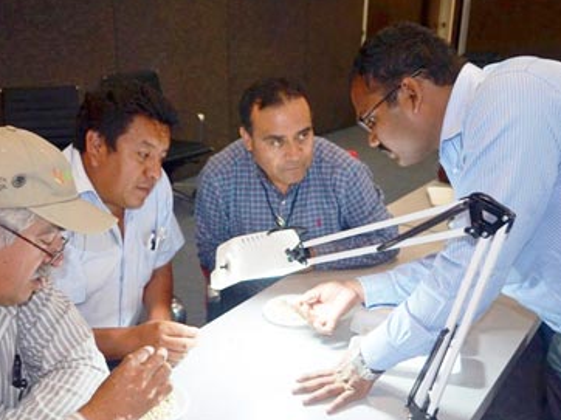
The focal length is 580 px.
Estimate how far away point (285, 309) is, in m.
1.726
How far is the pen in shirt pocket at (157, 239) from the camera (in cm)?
206.4
